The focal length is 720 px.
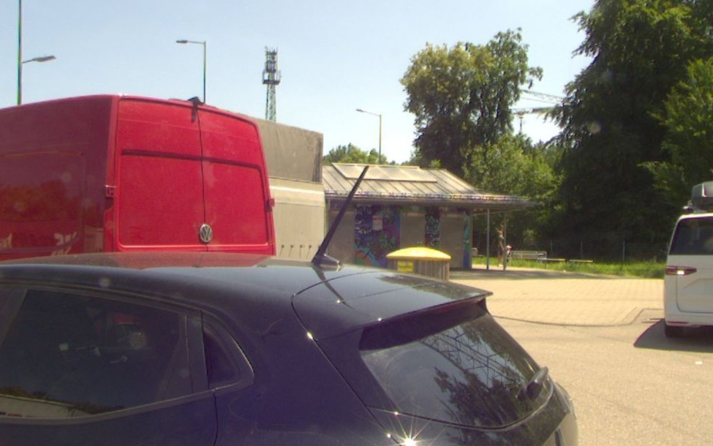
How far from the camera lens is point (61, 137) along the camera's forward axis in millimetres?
5136

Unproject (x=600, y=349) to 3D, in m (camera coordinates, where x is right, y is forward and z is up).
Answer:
(3.40, 10.14, -1.69)

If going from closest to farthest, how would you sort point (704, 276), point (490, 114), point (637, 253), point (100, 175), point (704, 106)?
point (100, 175)
point (704, 276)
point (704, 106)
point (637, 253)
point (490, 114)

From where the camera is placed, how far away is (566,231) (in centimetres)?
5884

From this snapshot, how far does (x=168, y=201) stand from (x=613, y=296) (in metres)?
16.0

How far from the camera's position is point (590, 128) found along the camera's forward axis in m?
51.0

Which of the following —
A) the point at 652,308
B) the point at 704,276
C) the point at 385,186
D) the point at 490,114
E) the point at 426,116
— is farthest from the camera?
the point at 426,116

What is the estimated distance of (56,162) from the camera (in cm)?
512

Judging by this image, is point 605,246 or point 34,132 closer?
point 34,132

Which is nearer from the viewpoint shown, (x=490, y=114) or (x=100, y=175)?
(x=100, y=175)

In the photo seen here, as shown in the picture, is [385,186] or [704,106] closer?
[385,186]

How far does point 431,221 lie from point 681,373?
2213cm

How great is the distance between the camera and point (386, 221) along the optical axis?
29.8m

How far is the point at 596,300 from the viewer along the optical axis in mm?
17925

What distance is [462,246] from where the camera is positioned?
30.7m

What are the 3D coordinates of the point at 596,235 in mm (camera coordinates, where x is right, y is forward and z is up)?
(18032, 55099, -930)

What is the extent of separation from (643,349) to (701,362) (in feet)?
3.53

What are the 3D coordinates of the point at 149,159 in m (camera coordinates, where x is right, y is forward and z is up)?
(-1.50, 5.13, 0.44)

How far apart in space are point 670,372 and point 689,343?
2774mm

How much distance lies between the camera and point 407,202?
28245 millimetres

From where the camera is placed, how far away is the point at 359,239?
96.7 feet

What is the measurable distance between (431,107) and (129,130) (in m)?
59.7

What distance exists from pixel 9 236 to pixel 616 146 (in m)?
48.7
